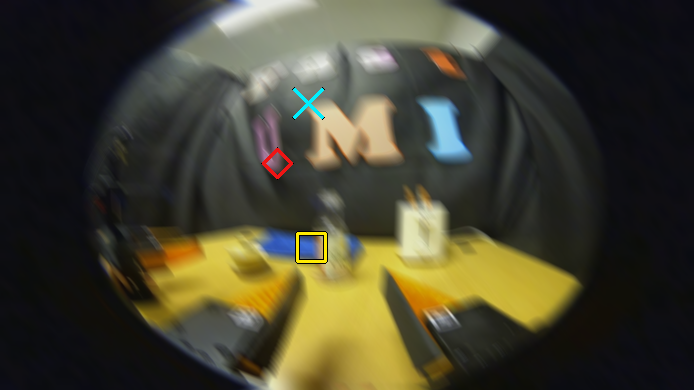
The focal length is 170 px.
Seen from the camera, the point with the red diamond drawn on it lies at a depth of 69.0 centimeters.
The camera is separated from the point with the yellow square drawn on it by 49.3 centimeters.
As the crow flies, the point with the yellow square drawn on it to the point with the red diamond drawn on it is 47.2 centimeters.
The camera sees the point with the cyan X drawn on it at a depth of 59.6 centimeters.
